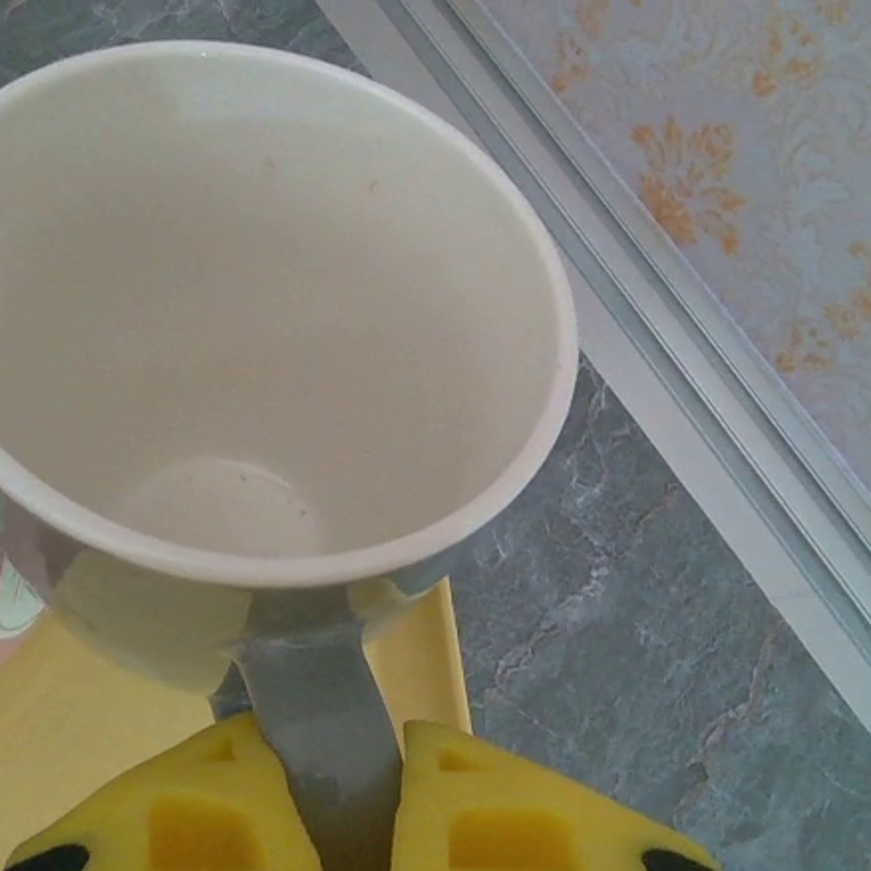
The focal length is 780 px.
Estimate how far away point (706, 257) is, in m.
0.280
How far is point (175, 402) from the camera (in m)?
0.143
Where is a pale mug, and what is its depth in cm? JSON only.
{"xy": [235, 299], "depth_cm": 13.4}
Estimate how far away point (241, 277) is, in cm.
13.2
